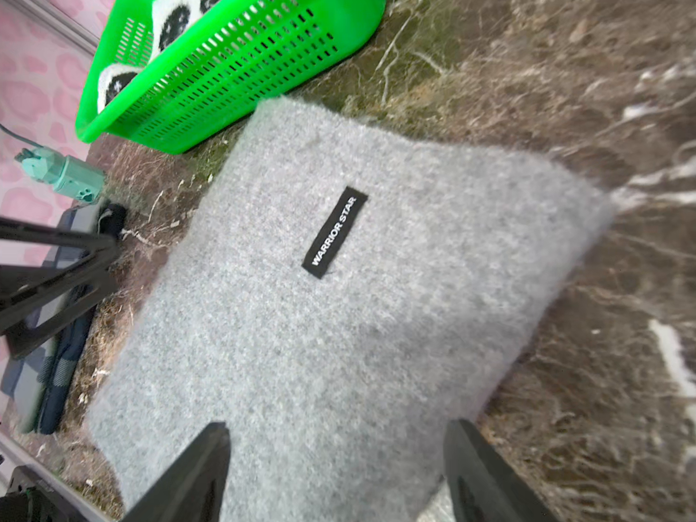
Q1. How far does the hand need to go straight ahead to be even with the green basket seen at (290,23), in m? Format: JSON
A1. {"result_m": 0.210}

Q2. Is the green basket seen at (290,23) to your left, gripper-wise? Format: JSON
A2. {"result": true}

